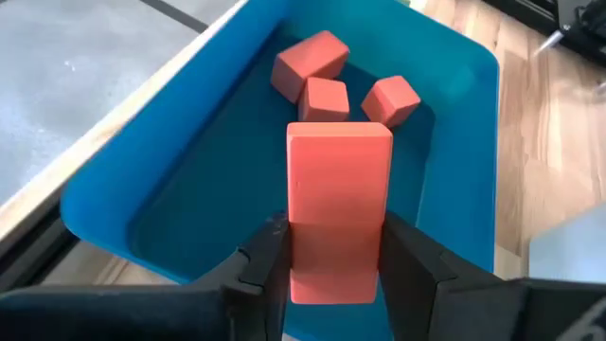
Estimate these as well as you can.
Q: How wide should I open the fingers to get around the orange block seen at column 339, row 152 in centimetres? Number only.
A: 2.9
